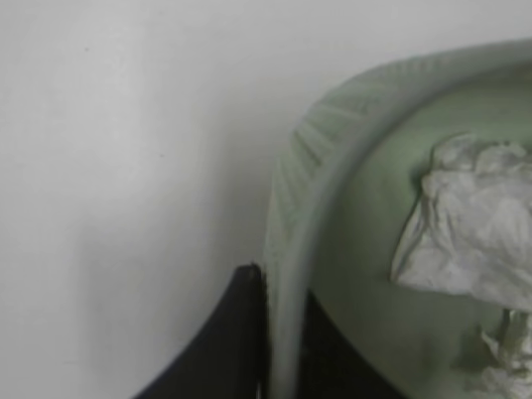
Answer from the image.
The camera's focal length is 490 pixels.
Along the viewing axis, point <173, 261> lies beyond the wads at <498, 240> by 0.034 metres.
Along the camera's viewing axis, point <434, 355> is 0.181 metres out.
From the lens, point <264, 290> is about 0.109 metres away.
